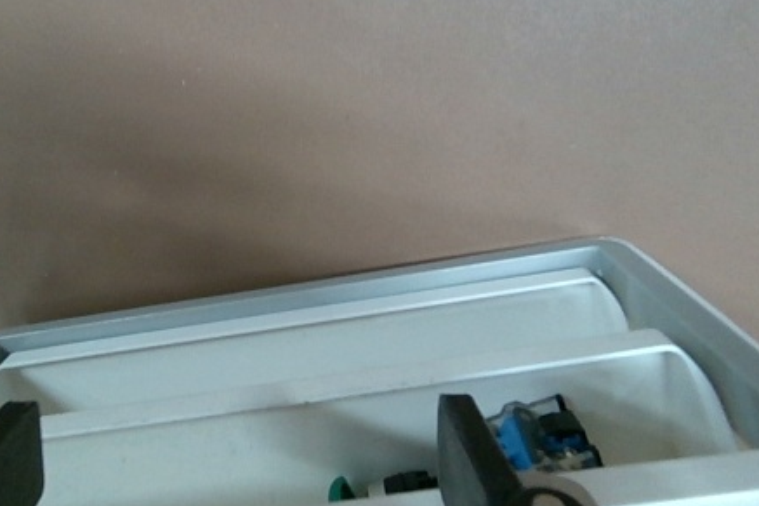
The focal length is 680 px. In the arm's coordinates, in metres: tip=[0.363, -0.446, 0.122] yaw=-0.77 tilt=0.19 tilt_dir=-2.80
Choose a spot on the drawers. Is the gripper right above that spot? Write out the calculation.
Drawers: at (299, 444)
Going straight down, the gripper lands at: (287, 230)
Error right in the image: about 0.010 m
Error up in the image: about -0.035 m
Image right, in the arm's axes = (cos(yaw), sin(yaw)) = (cos(-0.77), sin(-0.77)) = (0.718, -0.696)
Image up, in the arm's axes = (-sin(yaw), cos(yaw)) = (0.696, 0.718)
Move = error right * image right + error up * image up = 0.010 * (0.718, -0.696) + (-0.035) * (0.696, 0.718) = (-0.017, -0.032) m
New position = tip + move = (0.363, -0.446) + (-0.017, -0.032) = (0.346, -0.478) m
Distance to move = sqrt((-0.017)^2 + (-0.032)^2) = 0.036 m
Lined up (within 0.02 m)? 0.036 >= 0.02, so no
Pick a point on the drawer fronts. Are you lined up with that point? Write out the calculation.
Drawer fronts: at (247, 426)
Going straight down, the gripper lands at: (287, 230)
Error right in the image: about -0.006 m
Error up in the image: about -0.028 m
Image right, in the arm's axes = (cos(yaw), sin(yaw)) = (cos(-0.77), sin(-0.77)) = (0.718, -0.696)
Image up, in the arm's axes = (-sin(yaw), cos(yaw)) = (0.696, 0.718)
Move = error right * image right + error up * image up = -0.006 * (0.718, -0.696) + (-0.028) * (0.696, 0.718) = (-0.024, -0.016) m
New position = tip + move = (0.363, -0.446) + (-0.024, -0.016) = (0.339, -0.462) m
Distance to move = sqrt((-0.024)^2 + (-0.016)^2) = 0.029 m
Lined up (within 0.02 m)? 0.029 >= 0.02, so no
